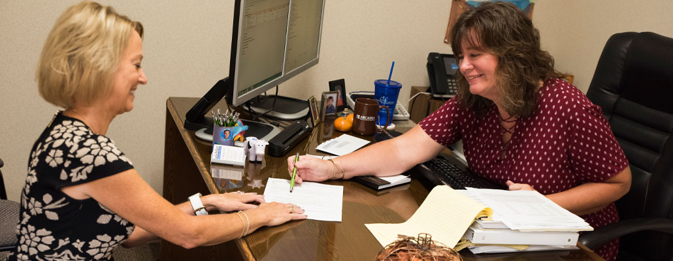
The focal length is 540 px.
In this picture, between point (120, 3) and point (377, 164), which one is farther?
point (120, 3)

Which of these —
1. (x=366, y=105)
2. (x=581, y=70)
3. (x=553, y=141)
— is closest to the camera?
(x=553, y=141)

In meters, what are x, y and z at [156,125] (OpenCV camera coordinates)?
(-0.84, -0.02, 2.50)

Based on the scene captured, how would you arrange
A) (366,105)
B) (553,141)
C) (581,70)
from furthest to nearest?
1. (581,70)
2. (366,105)
3. (553,141)

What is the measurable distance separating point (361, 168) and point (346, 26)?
3.90 ft

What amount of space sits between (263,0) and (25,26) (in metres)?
1.14

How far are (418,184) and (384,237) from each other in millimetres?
406

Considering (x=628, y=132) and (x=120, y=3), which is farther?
(x=120, y=3)

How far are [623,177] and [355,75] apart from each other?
4.79 feet

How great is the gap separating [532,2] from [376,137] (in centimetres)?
142

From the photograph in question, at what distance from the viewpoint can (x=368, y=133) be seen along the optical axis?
78.2 inches

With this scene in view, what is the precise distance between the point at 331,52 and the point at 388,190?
1244 millimetres

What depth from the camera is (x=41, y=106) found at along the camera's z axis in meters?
2.31

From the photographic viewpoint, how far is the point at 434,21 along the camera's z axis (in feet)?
8.94

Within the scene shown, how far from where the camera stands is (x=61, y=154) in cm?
99

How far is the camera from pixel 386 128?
211 centimetres

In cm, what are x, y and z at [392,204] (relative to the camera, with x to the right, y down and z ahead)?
(14, 19, 139)

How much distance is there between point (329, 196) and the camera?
1391 mm

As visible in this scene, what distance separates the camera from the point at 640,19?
2.47 m

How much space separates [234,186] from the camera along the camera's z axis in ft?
4.59

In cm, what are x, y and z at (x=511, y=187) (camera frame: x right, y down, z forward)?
(46, 15, 140)

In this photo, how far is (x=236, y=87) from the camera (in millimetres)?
1654

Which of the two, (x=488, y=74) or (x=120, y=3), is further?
(x=120, y=3)
